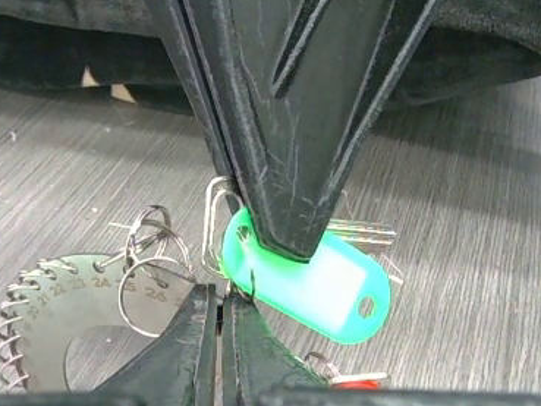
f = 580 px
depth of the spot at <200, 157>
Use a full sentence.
In this image, the depth of the spot at <200, 157> is roughly 41.1 centimeters.
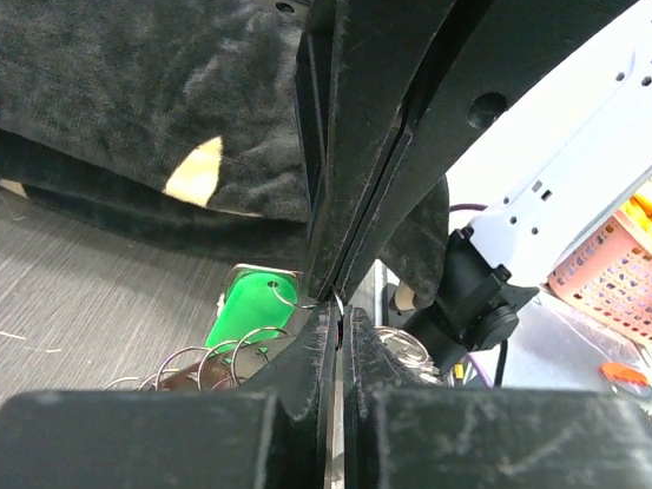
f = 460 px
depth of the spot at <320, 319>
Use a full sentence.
In this image, the depth of the spot at <320, 319> is roughly 12.5 centimeters.
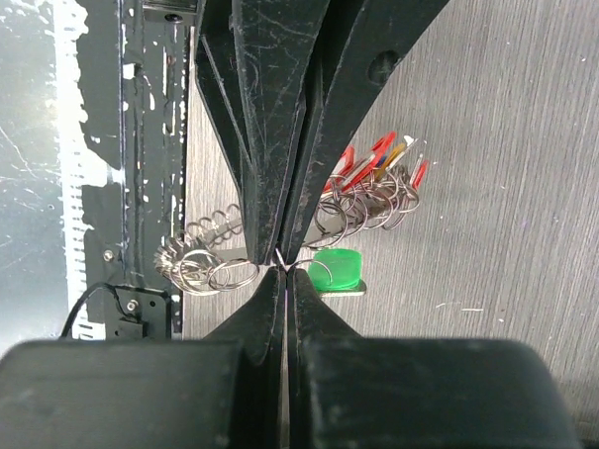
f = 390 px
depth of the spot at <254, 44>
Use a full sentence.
In this image, the depth of the spot at <254, 44> is roughly 8.5 centimeters.
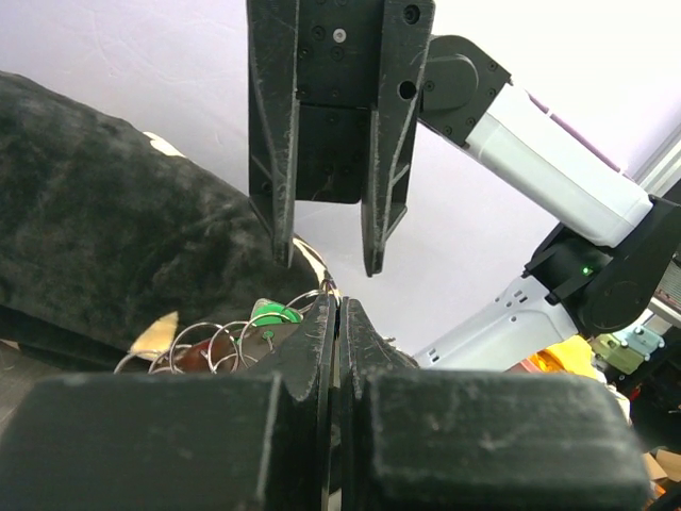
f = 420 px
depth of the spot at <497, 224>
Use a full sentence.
In this image, the depth of the spot at <497, 224> is roughly 70.5 centimeters.
